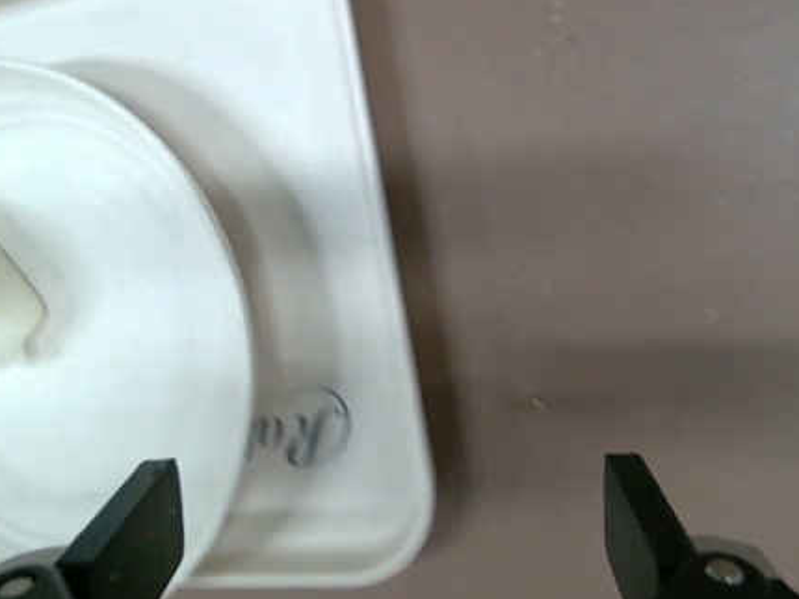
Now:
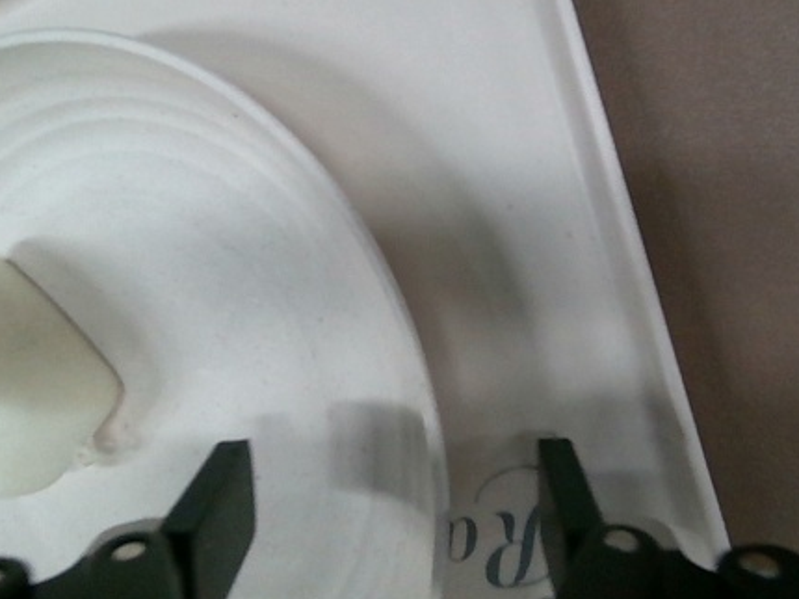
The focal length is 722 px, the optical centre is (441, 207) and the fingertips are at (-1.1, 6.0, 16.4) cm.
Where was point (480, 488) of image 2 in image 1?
[287, 397]
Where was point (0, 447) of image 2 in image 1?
out of view
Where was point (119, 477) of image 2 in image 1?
[38, 376]
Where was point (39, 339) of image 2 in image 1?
out of view
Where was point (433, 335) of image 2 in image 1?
[263, 288]
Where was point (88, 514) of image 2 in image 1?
[13, 402]
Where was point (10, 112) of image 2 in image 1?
out of view
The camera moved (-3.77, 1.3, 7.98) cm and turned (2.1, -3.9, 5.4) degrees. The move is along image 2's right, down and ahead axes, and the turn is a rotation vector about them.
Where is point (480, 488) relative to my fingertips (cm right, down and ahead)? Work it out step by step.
In image 1: (287, 397)
Lens distortion: small
With the camera's turn undone = (287, 397) rotated by (-2.1, 3.9, -5.4) degrees = (356, 435)
Parallax in x = 356 − 480 = -124 px
Pixels from centre = 356 − 441 = -85 px
Depth = (focal length × move right − pixels from centre × move ahead) ÷ parallax = (722 × (-3.77) − (-85) × 7.98) ÷ (-124) = (-2721.94 − (-678.3)) ÷ (-124) = -2043.64 ÷ (-124) = 16.5 cm
Right of the camera = (x − centre x) × depth ÷ focal length = (480 − 441) × 16.5 ÷ 722 = 0.9 cm
Down from the camera = (y − centre y) × depth ÷ focal length = (488 − 207) × 16.5 ÷ 722 = 6.4 cm
Offset = (right, down, depth) − fingertips = (0.9, 6.4, 16.5) − (-1.1, 6.0, 16.4) = (2.0, 0.4, 0.1) cm
Would closing now pinch that exact spot? yes
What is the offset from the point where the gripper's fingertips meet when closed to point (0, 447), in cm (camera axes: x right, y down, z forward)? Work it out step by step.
In image 1: out of view, so can't triangulate
Depth by eye ≈ 16.3 cm
Right of the camera ≈ -10.1 cm
Down from the camera ≈ 5.5 cm
Offset = (right, down, depth) − fingertips = (-10.1, 5.5, 16.3) − (-1.1, 6.0, 16.4) = (-9.0, -0.5, -0.1) cm
Would closing now pinch that exact spot? no
